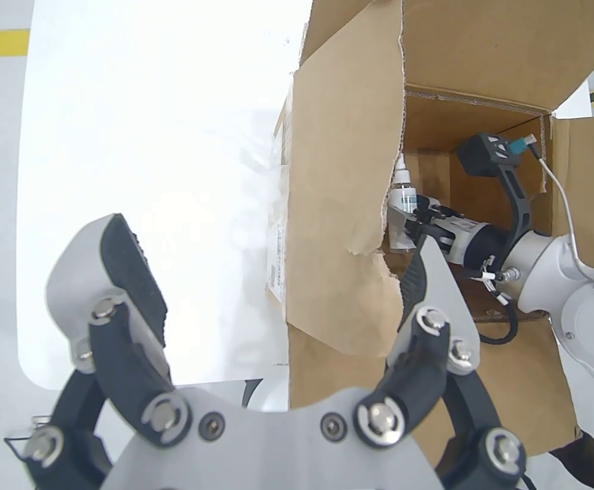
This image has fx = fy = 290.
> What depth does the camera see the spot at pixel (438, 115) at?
approx. 34.0 centimetres
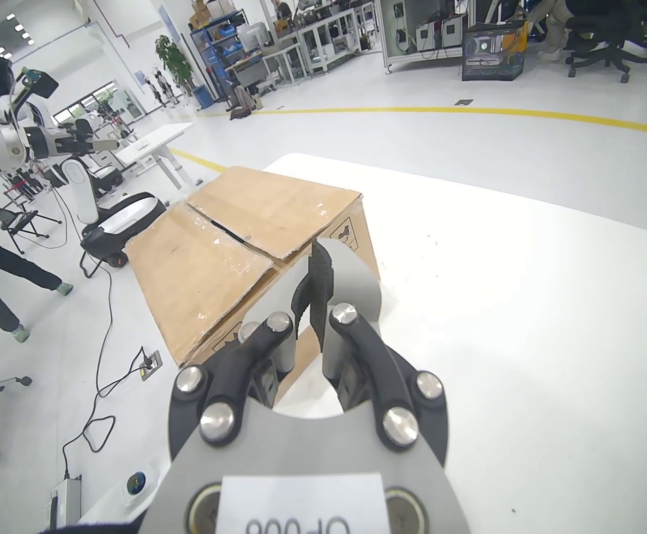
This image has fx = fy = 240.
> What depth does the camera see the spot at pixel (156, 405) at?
approx. 104.5 centimetres
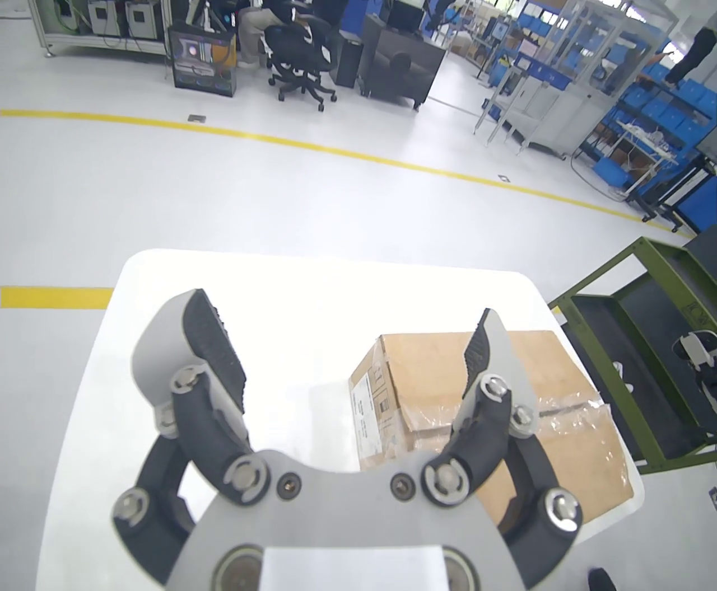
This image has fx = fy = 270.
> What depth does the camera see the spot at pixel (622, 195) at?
approx. 360.5 centimetres
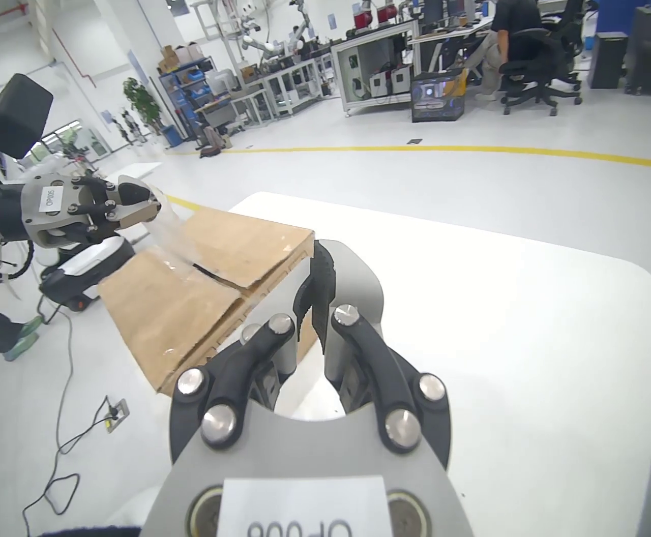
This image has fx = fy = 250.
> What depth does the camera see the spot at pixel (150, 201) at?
approx. 28.3 centimetres
